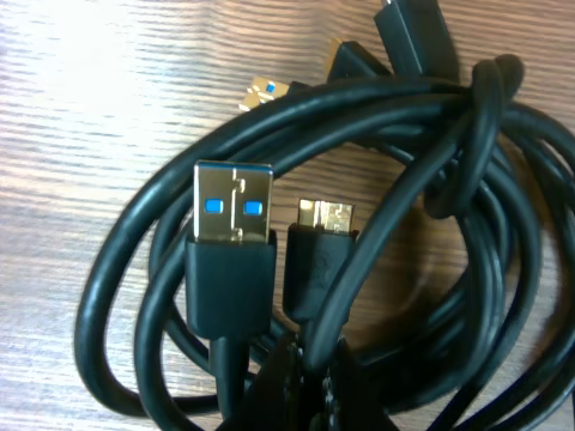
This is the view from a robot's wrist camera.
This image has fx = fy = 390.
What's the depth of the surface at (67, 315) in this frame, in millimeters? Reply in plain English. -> 151 millimetres.
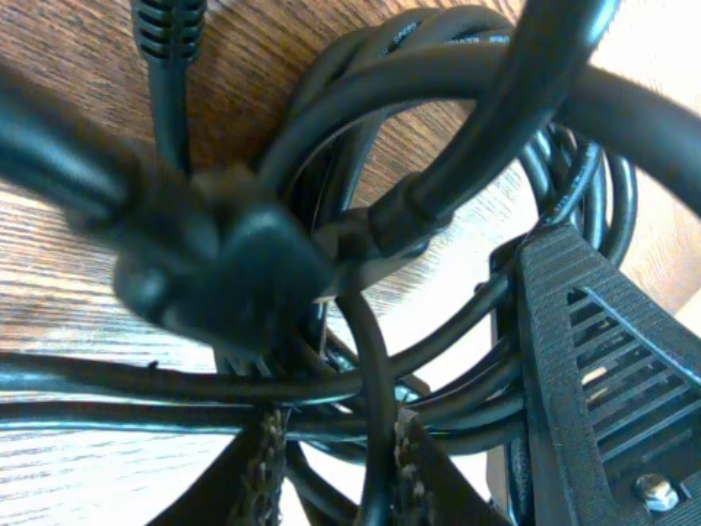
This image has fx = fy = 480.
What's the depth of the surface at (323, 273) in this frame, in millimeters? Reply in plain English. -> 86 millimetres.
